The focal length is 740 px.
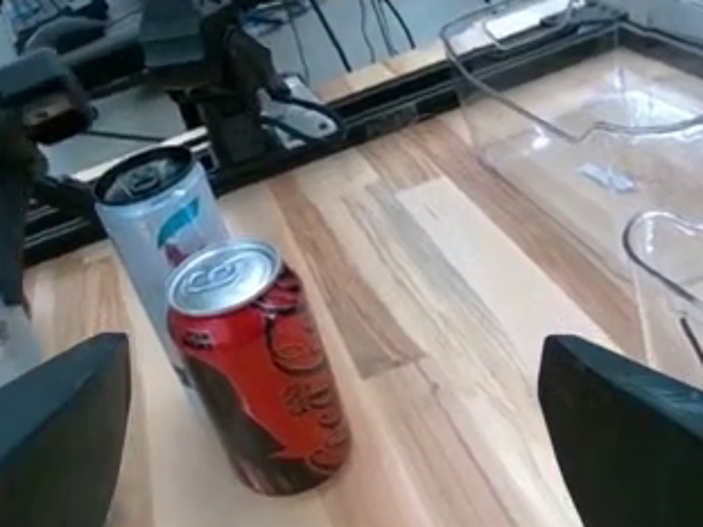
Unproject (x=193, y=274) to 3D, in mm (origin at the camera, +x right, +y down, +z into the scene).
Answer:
(-74, 5, 336)

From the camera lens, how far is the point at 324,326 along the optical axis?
480mm

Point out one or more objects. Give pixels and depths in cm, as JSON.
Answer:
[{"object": "red can", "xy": [261, 369], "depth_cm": 32.2}]

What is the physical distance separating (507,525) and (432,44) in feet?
1.93

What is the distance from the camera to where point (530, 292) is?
46.1cm

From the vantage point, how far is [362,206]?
0.59m

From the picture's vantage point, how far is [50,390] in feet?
0.27

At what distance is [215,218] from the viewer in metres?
0.37

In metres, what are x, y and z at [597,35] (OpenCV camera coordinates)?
(0.228, -0.214, 0.710)

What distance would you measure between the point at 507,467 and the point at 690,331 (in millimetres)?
125

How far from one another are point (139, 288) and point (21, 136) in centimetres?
9.9

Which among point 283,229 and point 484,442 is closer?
point 484,442

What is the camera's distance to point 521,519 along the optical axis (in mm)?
339

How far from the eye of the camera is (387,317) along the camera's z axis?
1.556 ft

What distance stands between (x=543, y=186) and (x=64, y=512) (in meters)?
0.51

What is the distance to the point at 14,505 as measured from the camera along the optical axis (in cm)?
6.7

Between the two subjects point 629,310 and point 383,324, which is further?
point 383,324

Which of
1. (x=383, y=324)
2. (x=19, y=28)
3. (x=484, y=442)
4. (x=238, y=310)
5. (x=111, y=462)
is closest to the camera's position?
(x=111, y=462)
